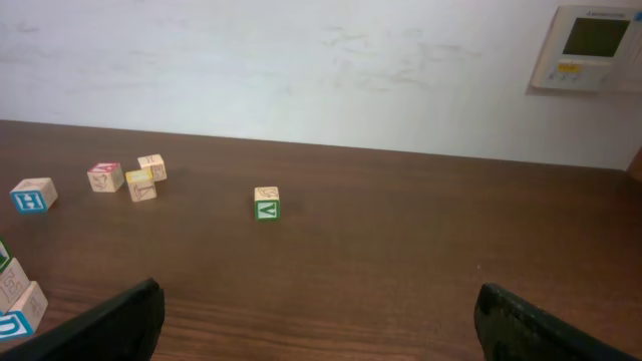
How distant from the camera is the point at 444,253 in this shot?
0.376 meters

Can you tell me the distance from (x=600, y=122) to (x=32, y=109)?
106.1cm

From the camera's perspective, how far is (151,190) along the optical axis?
1.408ft

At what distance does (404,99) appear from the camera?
576 mm

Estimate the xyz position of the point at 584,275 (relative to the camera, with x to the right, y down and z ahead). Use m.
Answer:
(0.295, 0.106, 0.357)

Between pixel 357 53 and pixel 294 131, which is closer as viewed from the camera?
pixel 357 53

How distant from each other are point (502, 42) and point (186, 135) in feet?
1.893

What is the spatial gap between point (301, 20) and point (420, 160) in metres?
0.318

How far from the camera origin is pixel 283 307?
0.298m

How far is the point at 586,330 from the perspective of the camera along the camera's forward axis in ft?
0.968

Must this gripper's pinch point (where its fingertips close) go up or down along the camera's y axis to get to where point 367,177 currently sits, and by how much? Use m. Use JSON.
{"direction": "up", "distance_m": 0.037}

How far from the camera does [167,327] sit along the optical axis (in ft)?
0.894

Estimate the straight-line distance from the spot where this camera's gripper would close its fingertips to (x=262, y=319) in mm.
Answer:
215

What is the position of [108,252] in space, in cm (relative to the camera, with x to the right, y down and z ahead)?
(-22.3, 7.7, 34.4)

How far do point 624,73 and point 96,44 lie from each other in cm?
88.3

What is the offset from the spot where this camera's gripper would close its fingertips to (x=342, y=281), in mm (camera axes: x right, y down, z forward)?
(25, 68, 234)

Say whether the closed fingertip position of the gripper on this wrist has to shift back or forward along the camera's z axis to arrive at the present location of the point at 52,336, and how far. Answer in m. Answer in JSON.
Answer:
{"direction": "back", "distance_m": 0.034}

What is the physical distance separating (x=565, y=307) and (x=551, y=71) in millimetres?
395

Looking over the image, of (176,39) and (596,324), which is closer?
(596,324)

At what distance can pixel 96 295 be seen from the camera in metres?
0.296

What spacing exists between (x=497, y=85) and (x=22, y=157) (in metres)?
0.786

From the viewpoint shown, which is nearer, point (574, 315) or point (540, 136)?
point (574, 315)

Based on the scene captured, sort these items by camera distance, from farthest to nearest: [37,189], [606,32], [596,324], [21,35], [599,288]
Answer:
1. [21,35]
2. [606,32]
3. [37,189]
4. [599,288]
5. [596,324]

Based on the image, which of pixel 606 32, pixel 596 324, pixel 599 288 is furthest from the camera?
pixel 606 32

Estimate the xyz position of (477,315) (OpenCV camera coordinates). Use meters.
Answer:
(0.046, 0.039, 0.094)

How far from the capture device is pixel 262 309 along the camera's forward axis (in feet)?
0.966

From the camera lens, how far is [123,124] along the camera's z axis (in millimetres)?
633
